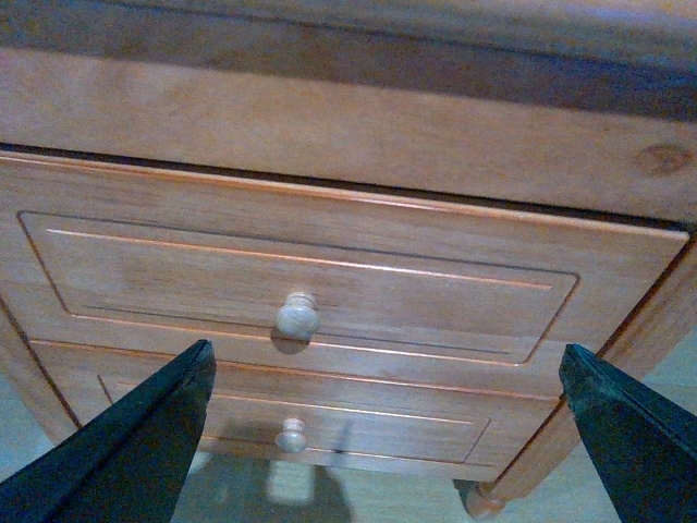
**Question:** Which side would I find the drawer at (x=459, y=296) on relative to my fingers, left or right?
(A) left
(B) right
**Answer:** (B) right

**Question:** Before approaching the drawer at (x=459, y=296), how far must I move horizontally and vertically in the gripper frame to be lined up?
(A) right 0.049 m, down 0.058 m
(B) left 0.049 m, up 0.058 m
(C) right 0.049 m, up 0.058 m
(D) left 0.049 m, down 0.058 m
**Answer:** (A) right 0.049 m, down 0.058 m

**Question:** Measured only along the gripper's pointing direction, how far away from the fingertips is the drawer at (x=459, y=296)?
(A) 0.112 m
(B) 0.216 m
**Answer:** (A) 0.112 m

